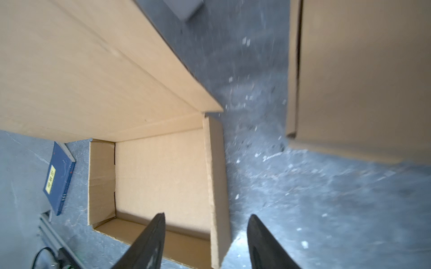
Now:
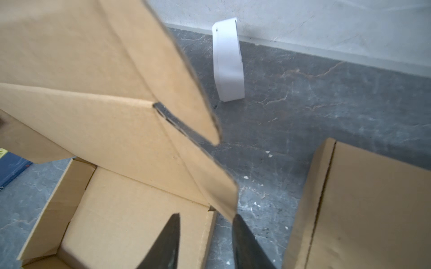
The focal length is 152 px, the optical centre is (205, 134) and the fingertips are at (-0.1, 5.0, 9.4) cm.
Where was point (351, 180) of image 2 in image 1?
out of view
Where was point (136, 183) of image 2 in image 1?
[147, 139]
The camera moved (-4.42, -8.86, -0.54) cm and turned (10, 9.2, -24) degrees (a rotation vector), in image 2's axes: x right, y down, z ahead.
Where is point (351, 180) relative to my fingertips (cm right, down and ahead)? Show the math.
Same point in image 1: out of view, so can't triangulate
Depth ≈ 16.8 cm
Right of the camera ≈ 16.2 cm
Down from the camera ≈ 4.7 cm
From the fingertips = (right, down, depth) − fingertips = (16.2, 4.7, 16.8) − (-0.1, 5.0, 9.4) = (16.3, -0.3, 7.4) cm
Between the fingers? no
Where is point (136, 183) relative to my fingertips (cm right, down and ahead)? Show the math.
Same point in image 1: (147, 139)
Lens distortion: small
Without the rotation = (147, 139) rotated by (-10, -9.2, 24) degrees = (115, 135)
Shift in y = 135 − 183 = -48 px
Pixels from centre = 135 − 134 = 1 px
Depth = (focal length × move down − pixels from centre × move ahead) ÷ shift = (152 × (-8.86) − 1 × (-0.54)) ÷ (-48) = (-1346.72 − (-0.54)) ÷ (-48) = -1346.18 ÷ (-48) = 28.0 cm
Right of the camera ≈ -12.9 cm
Down from the camera ≈ 8.4 cm
From the fingertips = (right, down, depth) − fingertips = (-12.9, 8.4, 28.0) − (-0.1, 5.0, 9.4) = (-12.8, 3.4, 18.6) cm
Between the fingers? no
